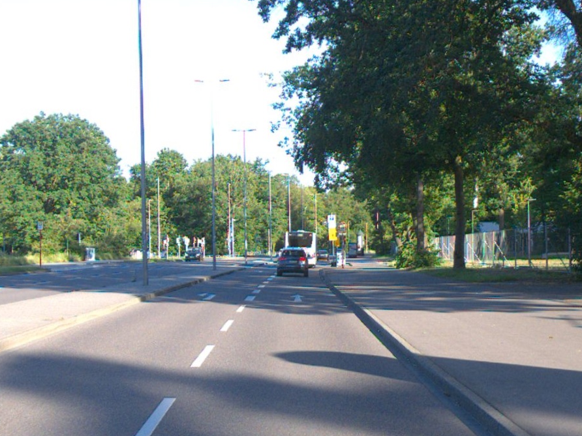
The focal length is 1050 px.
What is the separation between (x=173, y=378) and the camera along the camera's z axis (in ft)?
41.0

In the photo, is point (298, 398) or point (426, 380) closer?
point (298, 398)

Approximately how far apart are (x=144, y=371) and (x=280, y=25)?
88.0 ft

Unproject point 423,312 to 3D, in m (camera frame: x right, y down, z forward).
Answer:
(2.91, 1.97, 23.05)

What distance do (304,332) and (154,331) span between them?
112 inches

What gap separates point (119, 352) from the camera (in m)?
15.6

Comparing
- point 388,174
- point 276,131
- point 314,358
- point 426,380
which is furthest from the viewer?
point 276,131

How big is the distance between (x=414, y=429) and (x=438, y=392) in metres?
2.45

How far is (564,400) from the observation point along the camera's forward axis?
9831mm

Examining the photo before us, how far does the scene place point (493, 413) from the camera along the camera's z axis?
31.2ft

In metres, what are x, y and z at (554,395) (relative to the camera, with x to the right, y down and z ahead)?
(2.56, 1.65, 10.17)

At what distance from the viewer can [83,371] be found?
13198mm

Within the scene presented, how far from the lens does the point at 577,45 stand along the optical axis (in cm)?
3884

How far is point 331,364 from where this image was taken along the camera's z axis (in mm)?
14189

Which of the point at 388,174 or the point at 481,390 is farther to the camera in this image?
the point at 388,174

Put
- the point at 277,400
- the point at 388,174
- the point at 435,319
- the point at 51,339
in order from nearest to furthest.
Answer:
the point at 277,400, the point at 51,339, the point at 435,319, the point at 388,174

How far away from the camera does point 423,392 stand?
11544mm

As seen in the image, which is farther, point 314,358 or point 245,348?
point 245,348

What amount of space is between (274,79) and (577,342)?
170 ft

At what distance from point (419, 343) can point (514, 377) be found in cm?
445

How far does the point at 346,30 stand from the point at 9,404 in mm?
34841

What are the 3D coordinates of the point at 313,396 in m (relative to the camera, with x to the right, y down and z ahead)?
(0.24, 1.81, 11.12)

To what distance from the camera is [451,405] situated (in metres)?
10.7
